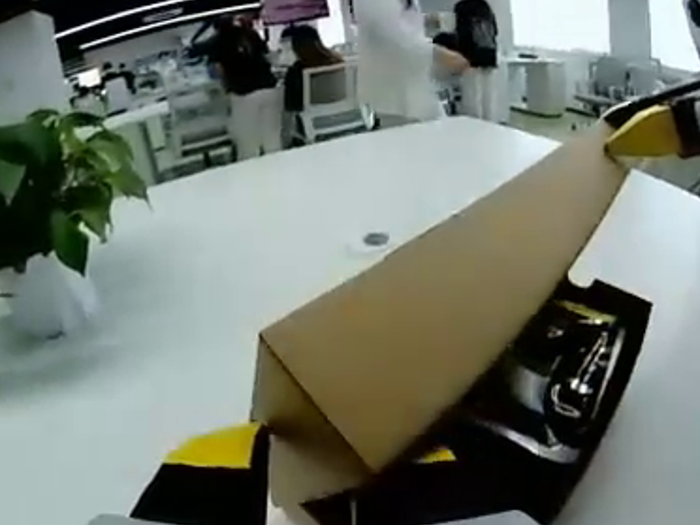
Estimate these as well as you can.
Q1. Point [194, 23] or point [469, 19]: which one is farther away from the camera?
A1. point [194, 23]

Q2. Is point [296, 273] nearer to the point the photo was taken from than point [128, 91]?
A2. yes

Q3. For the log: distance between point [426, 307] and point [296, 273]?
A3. approx. 43 cm

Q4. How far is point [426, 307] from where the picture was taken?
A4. approx. 10 cm

